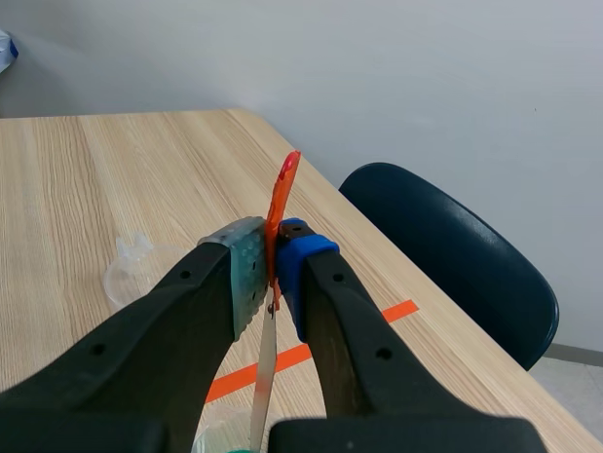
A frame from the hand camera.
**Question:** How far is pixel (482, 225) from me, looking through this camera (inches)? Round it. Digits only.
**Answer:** 23

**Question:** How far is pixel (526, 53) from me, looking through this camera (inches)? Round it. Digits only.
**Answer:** 32

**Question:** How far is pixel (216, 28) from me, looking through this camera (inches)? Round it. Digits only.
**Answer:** 33

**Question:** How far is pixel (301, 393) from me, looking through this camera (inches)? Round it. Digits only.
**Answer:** 16

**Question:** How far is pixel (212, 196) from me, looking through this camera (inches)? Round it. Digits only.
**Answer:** 26

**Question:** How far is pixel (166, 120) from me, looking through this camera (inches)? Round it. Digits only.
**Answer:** 33

